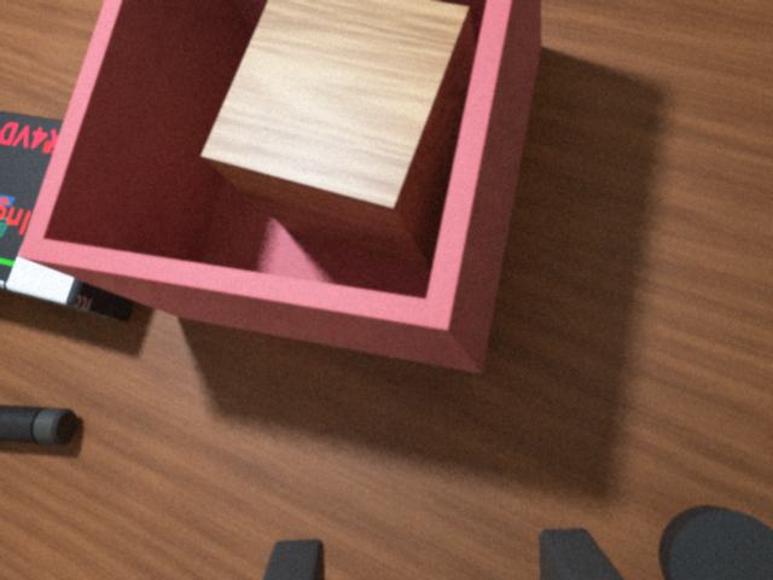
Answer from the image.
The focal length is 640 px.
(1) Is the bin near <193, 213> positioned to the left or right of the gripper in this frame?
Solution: Left.
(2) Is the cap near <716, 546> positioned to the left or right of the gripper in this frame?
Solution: Right.
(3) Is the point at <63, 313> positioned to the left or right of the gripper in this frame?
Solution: Left.
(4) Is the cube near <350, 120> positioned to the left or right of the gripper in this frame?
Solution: Left.
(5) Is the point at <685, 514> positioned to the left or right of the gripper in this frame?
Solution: Right.
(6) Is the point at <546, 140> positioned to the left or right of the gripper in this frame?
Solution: Right.
